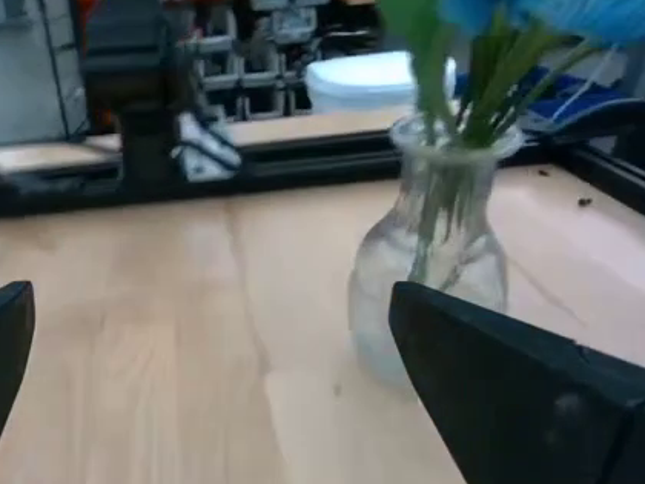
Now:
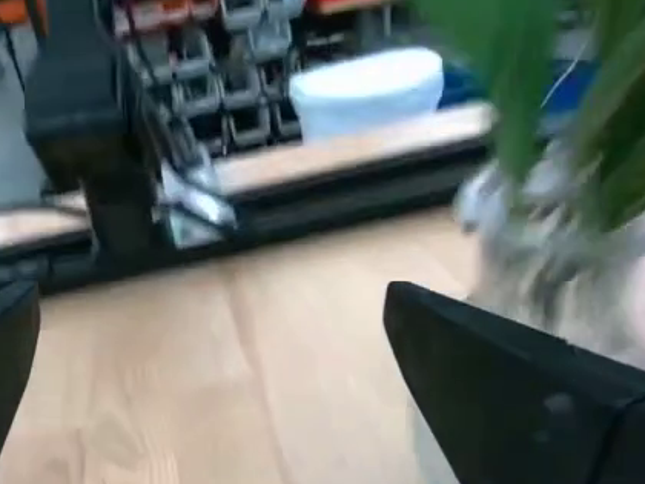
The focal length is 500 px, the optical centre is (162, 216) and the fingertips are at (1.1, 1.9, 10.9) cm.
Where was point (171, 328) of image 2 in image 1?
[177, 245]
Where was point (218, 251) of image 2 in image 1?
[222, 189]
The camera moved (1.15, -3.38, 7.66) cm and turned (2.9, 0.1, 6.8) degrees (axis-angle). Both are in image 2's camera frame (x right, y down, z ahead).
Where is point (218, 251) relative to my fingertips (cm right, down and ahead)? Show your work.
In image 1: (222, 189)
Lens distortion: small
With the camera's turn undone = (222, 189) rotated by (-2.9, -0.1, -6.8) degrees = (219, 207)
Disparity in y = 207 - 251 = -44 px
Pixels from centre = 207 - 216 = -9 px
Depth = (focal length · move down - pixels from centre · move ahead) / disparity = (500 · (-3.38) - (-9) · 7.66) / (-44) = (-1690 - (-68.94)) / (-44) = -1621.06 / (-44) = 36.8 cm
Right of the camera = (x - centre x) · depth / focal length = (218 - 162) · 36.8 / 500 = 4.1 cm
Down from the camera = (y - centre y) · depth / focal length = (251 - 216) · 36.8 / 500 = 2.6 cm
Offset = (right, down, depth) - fingertips = (4.1, 2.6, 36.8) - (1.1, 1.9, 10.9) = (3.0, 0.7, 25.9) cm
Would closing now pinch that exact spot? no
